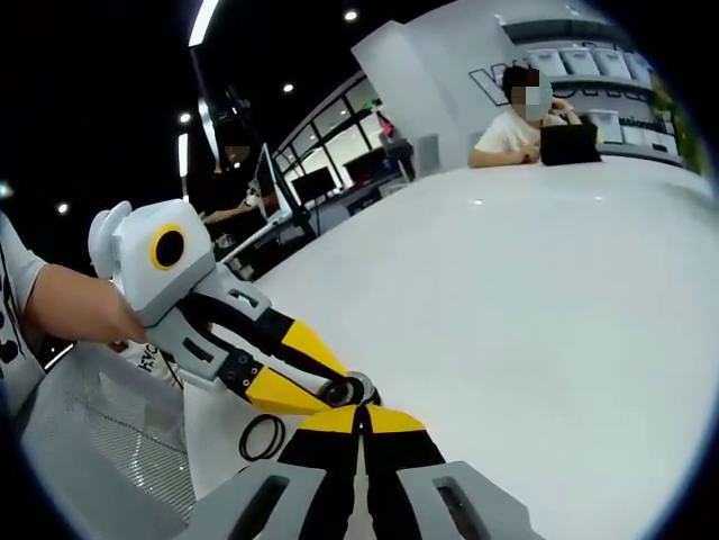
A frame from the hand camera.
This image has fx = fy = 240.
Query: Between the point at 373,119 and the point at 231,372, what's closest to the camera?
Result: The point at 231,372 is the nearer one.
Query: Not the pixel distance, the real one: how far is the point at 533,231 from the point at 369,252?
Result: I get 0.266 metres.
Query: Check: the point at 515,313 nearer than 0.3 metres to camera?
Result: Yes.
